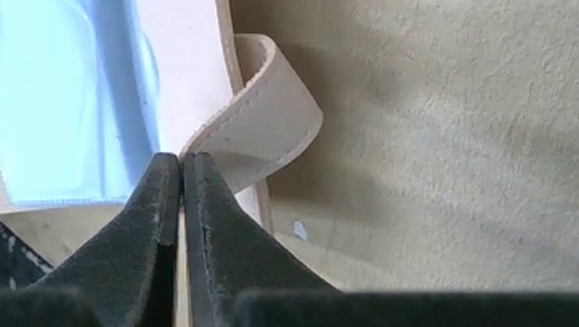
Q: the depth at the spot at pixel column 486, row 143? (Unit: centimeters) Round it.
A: 15 cm
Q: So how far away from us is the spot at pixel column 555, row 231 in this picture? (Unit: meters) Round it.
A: 0.15 m
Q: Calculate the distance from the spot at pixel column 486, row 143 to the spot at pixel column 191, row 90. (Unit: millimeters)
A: 74 mm
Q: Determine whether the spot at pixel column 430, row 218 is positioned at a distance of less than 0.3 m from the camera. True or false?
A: True
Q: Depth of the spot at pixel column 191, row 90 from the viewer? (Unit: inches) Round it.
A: 7 in
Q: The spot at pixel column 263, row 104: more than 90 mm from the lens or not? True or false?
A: True
